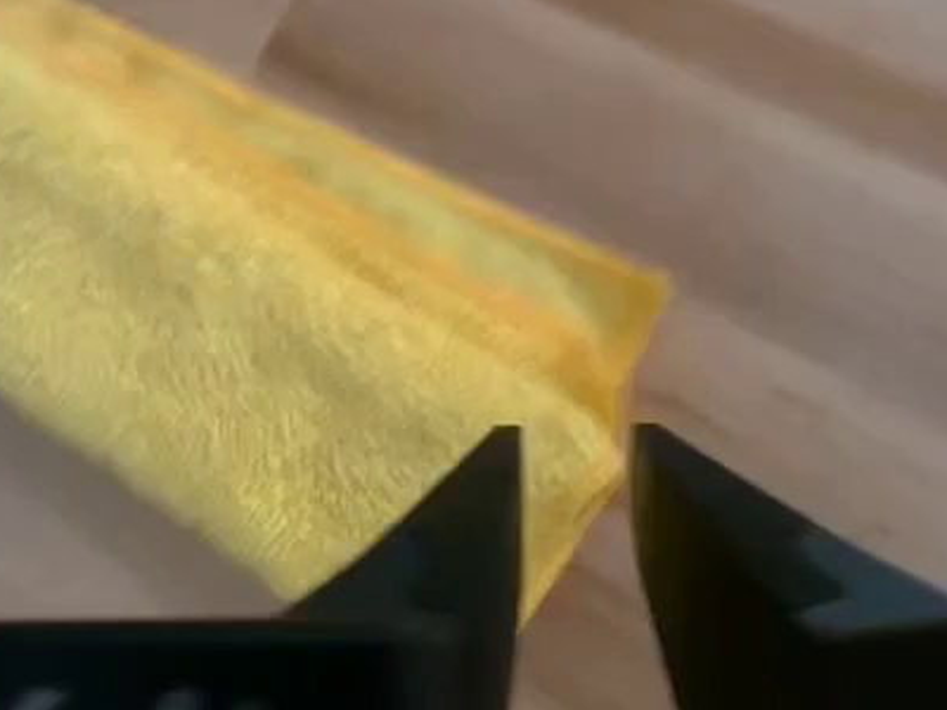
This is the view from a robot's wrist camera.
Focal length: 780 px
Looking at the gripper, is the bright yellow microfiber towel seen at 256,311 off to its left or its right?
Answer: Left, judging by the image.
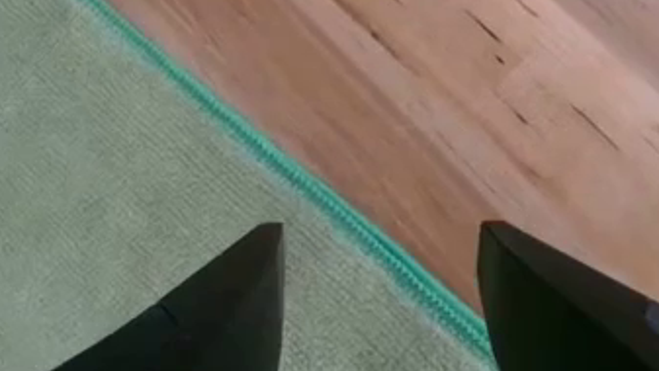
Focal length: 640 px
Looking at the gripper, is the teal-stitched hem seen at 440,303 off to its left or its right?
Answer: Right, judging by the image.
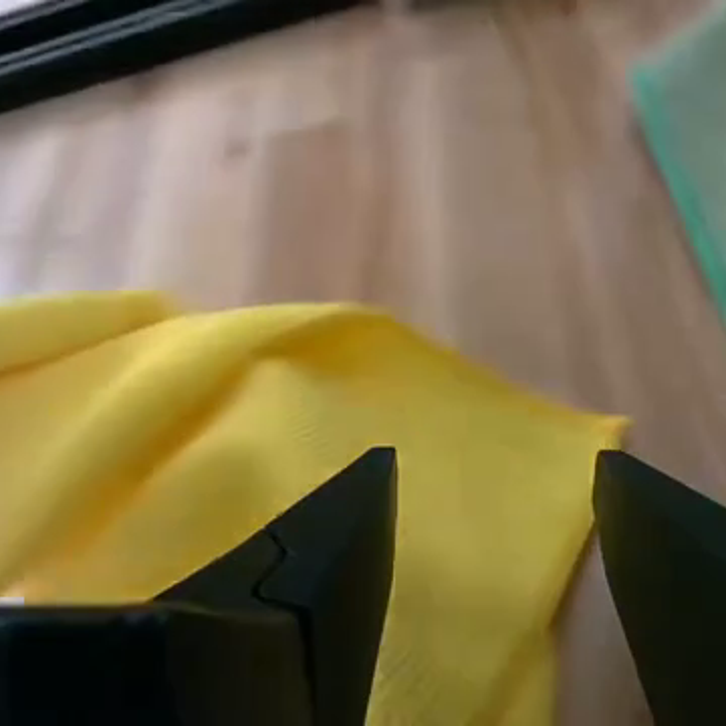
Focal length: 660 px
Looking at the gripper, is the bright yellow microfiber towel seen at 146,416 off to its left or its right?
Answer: Left, judging by the image.
